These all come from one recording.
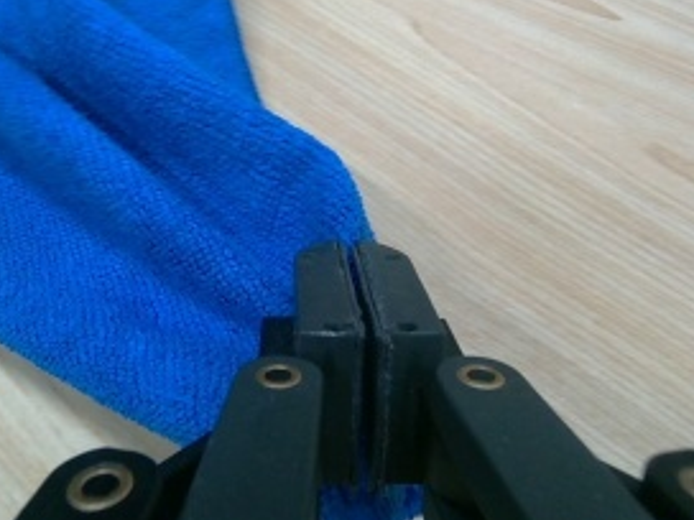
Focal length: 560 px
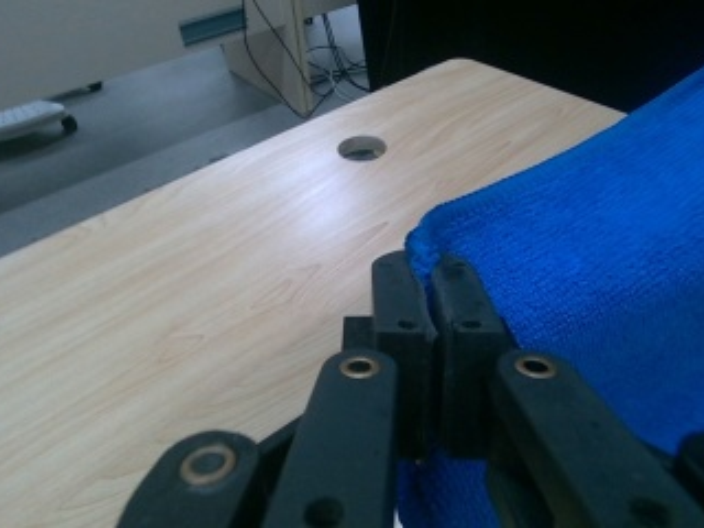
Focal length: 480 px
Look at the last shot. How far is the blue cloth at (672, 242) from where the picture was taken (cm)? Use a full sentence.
The camera sees the blue cloth at (672, 242) at a depth of 12.7 cm.
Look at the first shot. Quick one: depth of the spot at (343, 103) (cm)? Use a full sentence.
From the lens, the spot at (343, 103) is about 18.3 cm away.
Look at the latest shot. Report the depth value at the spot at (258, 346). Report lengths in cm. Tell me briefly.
The spot at (258, 346) is at a depth of 31.7 cm.
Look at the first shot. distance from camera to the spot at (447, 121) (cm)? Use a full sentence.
Relative to the camera, the spot at (447, 121) sits at a depth of 18.1 cm.
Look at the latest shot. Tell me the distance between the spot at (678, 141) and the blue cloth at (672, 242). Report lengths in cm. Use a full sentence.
distance from the spot at (678, 141) to the blue cloth at (672, 242) is roughly 5.1 cm
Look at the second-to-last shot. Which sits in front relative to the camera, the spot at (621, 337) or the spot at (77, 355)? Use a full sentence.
Comparing the spot at (621, 337) with the spot at (77, 355), the nearer to the camera is the spot at (77, 355).
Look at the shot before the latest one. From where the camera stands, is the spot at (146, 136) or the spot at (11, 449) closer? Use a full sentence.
Comparing the spot at (146, 136) with the spot at (11, 449), the nearer to the camera is the spot at (11, 449).
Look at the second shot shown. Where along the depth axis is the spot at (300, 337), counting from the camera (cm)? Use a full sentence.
The spot at (300, 337) lies at roughly 32.1 cm from the camera.
